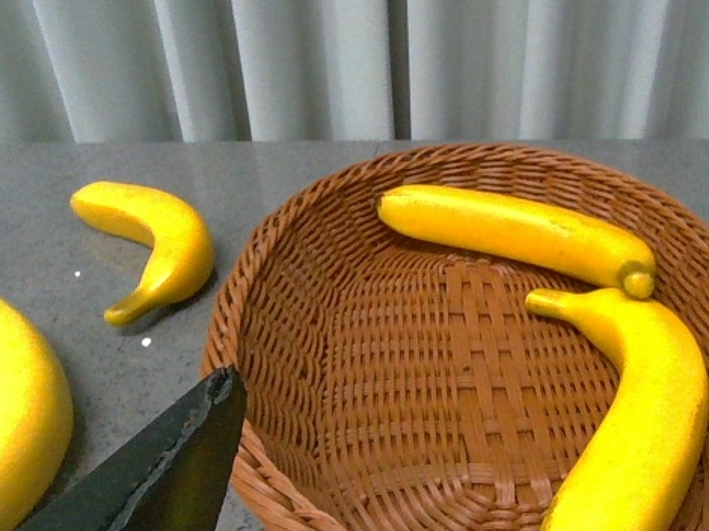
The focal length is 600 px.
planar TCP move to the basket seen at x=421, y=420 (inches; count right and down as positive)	[0, 6]
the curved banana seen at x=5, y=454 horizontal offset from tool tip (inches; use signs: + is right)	-7
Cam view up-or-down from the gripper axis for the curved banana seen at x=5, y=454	down
